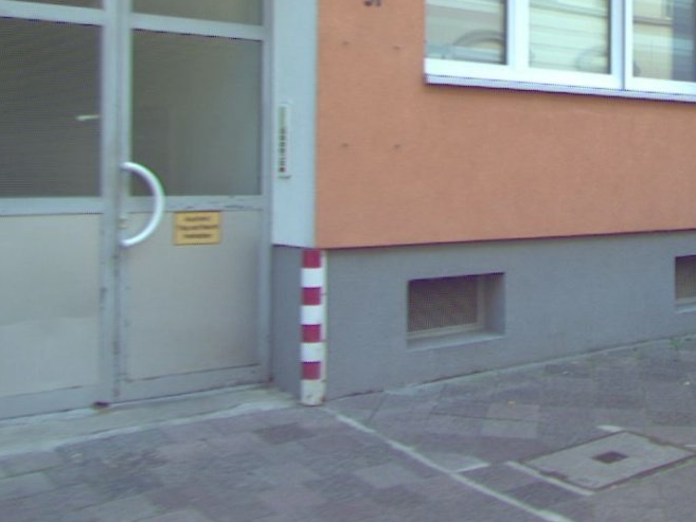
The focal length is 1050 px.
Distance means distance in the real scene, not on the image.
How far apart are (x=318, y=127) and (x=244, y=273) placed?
37.8 inches

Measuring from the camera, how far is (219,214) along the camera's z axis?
6.19 meters

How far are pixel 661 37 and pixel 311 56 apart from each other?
3470mm

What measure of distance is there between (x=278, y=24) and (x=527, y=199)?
1946 millimetres

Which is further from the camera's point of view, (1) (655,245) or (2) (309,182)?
(1) (655,245)

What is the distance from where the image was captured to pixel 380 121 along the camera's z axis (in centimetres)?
617

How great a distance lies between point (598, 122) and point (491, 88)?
1005 millimetres

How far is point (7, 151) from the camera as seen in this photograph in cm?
547

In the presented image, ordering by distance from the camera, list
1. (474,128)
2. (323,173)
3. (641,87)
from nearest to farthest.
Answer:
(323,173), (474,128), (641,87)

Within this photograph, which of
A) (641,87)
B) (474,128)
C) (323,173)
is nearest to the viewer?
(323,173)

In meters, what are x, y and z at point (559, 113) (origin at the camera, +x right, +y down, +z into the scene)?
(1.43, -0.95, 6.92)

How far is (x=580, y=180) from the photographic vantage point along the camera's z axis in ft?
23.3

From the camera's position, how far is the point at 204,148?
726 centimetres

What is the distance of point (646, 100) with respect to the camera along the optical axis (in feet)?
24.2

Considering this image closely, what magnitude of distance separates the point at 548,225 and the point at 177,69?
2844 mm

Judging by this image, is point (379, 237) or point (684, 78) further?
point (684, 78)

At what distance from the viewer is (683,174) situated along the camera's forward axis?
767cm

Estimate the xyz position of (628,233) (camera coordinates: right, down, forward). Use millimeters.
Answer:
(2025, -182, 7418)

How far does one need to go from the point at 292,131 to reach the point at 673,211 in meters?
3.13

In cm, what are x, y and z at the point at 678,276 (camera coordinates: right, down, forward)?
(261, 13, 808)

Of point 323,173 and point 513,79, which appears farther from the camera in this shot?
point 513,79

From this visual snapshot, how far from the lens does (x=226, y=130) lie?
22.8ft

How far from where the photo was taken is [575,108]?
7012 mm
